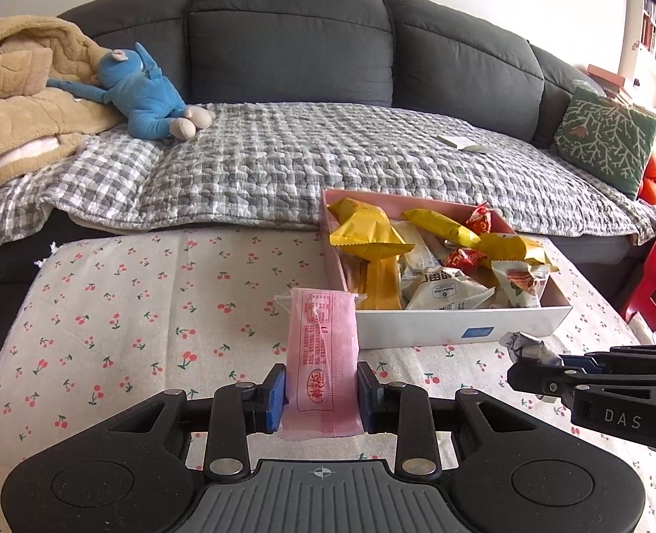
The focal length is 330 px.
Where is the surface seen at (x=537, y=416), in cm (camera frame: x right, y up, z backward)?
(18.3, -12.6, -22.2)

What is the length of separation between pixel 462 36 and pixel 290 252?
951mm

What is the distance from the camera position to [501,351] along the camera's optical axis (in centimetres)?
28.0

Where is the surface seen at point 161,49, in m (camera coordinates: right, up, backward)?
(-0.430, 0.582, -0.643)

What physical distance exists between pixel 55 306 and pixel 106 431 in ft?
1.001

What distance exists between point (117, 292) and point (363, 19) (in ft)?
3.054

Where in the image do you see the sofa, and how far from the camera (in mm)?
(288, 40), 704 mm

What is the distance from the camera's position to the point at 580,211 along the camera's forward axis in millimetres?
528

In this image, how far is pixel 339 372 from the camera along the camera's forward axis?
12.8 centimetres

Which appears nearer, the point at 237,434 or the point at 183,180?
the point at 237,434

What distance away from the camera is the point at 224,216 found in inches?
14.61

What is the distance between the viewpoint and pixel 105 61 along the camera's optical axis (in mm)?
493

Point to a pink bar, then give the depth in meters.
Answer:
(322, 361), 0.131 meters

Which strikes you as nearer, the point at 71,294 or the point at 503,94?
the point at 71,294

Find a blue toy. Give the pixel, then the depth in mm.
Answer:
(147,97), 523 mm

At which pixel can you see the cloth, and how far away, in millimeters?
(125,304), 277 millimeters

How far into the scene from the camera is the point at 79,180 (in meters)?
0.350

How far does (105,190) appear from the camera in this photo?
14.35 inches

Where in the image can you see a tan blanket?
[19, 101]

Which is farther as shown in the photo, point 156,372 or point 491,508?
point 156,372

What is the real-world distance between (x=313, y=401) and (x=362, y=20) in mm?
1000

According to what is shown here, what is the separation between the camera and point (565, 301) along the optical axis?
28.8 centimetres
